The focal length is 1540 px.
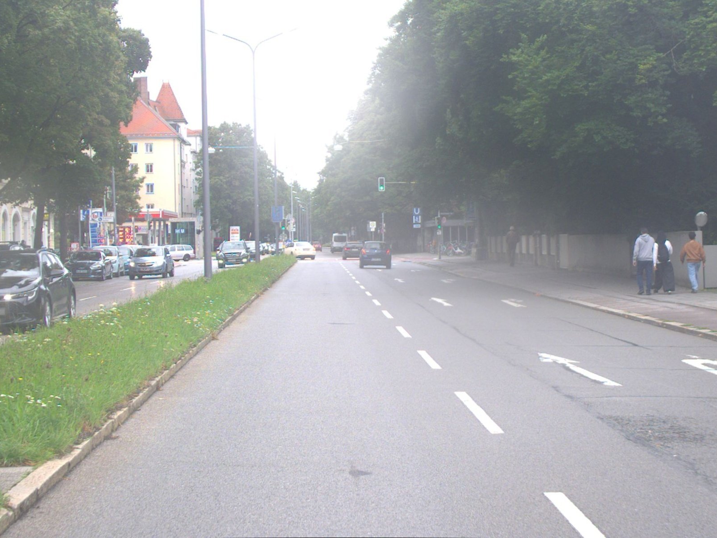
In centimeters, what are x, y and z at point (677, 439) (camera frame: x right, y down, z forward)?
(244, 130, 1179)

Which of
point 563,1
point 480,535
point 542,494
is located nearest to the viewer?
point 480,535

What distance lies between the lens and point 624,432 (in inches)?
491

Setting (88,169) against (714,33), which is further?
(88,169)

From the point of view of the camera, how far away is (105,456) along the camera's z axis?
10.9 m

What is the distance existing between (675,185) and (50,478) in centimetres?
3766

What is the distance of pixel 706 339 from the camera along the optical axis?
81.1 feet

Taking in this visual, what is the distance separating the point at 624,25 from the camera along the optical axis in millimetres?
41646

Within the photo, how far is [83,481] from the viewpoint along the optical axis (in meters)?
9.78

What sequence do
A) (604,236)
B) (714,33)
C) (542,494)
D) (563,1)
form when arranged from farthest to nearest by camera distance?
(604,236), (563,1), (714,33), (542,494)

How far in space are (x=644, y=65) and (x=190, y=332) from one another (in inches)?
967

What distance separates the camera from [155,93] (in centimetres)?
7797

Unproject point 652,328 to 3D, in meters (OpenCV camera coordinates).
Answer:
(5.22, 1.06, 27.38)

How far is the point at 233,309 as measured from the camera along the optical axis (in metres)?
27.1

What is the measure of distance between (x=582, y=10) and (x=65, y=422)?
33.4 meters

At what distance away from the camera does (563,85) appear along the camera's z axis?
41.6 m

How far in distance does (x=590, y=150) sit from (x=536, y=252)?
120ft

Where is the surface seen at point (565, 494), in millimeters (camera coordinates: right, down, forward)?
(1254, 1358, 9327)

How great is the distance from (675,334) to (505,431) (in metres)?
14.2

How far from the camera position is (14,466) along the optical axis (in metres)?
9.54

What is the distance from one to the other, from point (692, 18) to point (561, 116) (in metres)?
4.32

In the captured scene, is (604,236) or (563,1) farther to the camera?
(604,236)
